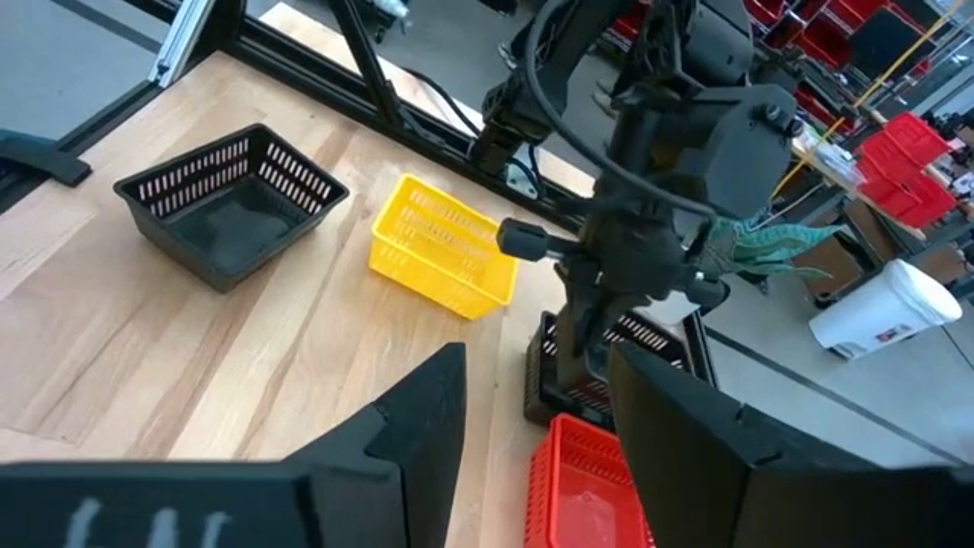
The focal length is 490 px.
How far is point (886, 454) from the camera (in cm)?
255.0
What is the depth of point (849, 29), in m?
3.524
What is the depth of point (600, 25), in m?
0.526
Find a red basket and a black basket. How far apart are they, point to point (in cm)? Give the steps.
Red basket: pixel (583, 500), depth ≈ 44.9 cm
Black basket: pixel (224, 204), depth ≈ 45.8 cm
Offset in the image plane ≈ 43.0 cm
Depth offset = 45.8 - 44.9 = 0.9 cm
Total distance = sqrt(offset in the image plane^2 + depth offset^2) = sqrt(43.0^2 + 0.9^2) = 43.0 cm
